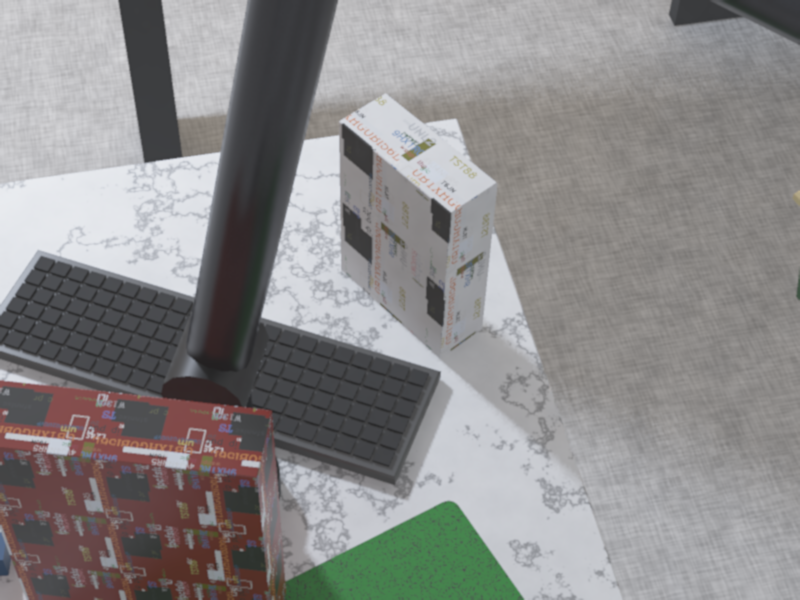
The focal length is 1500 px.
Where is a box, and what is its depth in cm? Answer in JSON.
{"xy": [415, 223], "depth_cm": 135.5}
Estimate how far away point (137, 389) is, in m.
1.416
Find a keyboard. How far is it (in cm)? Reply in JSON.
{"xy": [142, 335], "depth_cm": 145.6}
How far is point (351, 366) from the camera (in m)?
1.438
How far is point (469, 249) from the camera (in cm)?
136.4
